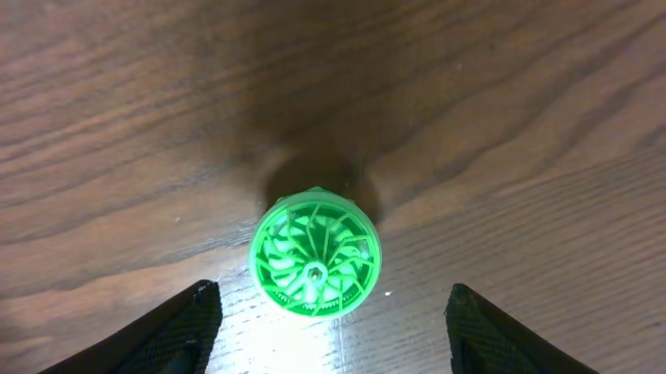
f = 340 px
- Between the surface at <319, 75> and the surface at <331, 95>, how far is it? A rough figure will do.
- 10 mm.
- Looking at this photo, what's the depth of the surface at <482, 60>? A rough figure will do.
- 146 mm.
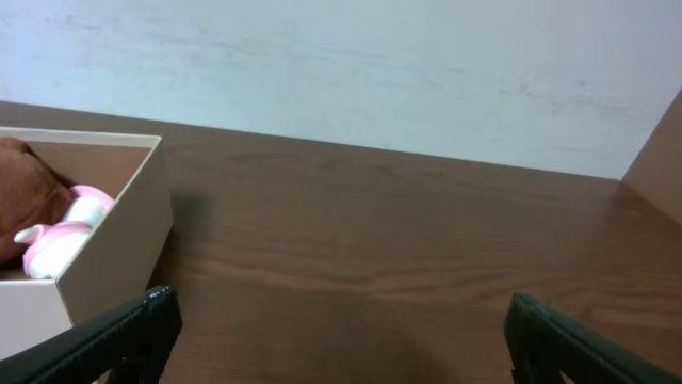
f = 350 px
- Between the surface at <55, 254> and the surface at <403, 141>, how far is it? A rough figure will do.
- 499 mm.
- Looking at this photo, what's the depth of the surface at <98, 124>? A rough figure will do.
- 559 mm.
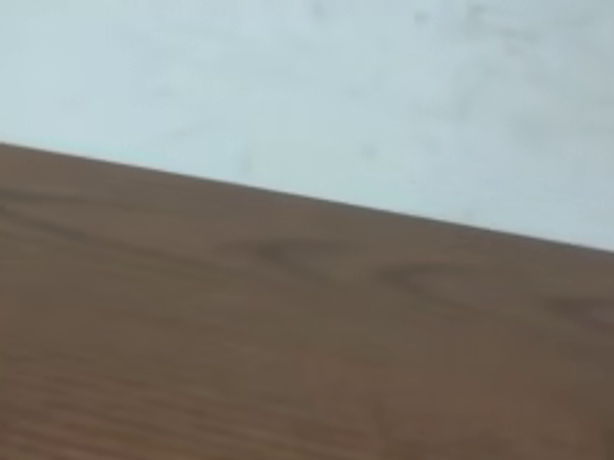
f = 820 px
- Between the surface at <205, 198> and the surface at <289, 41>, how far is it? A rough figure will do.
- 122 mm.
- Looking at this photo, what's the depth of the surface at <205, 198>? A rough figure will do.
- 591 mm.
